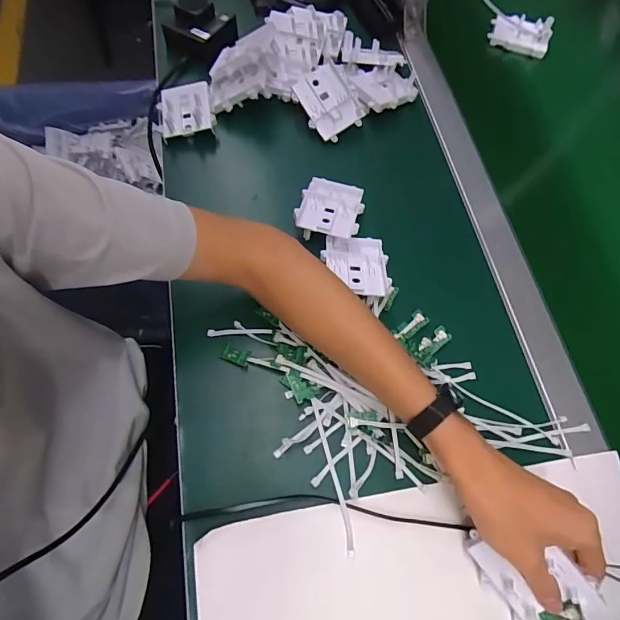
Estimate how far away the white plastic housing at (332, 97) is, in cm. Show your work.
Endpoints: (299, 79), (336, 141)
Real size ≈ 9.0 cm
Size in pixels = sqrt((336 - 299)^2 + (141 - 79)^2) = 72 px
Focal length ≈ 420 px
Depth = focal length * real size / size in pixels = 420 * 9.0 / 72 = 52.5 cm
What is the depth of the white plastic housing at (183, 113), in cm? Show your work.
Endpoints: (161, 126), (214, 115)
Real size ≈ 6.7 cm
Size in pixels = sqrt((214 - 161)^2 + (126 - 115)^2) = 54 px
Depth = focal length * real size / size in pixels = 420 * 6.7 / 54 = 52.1 cm
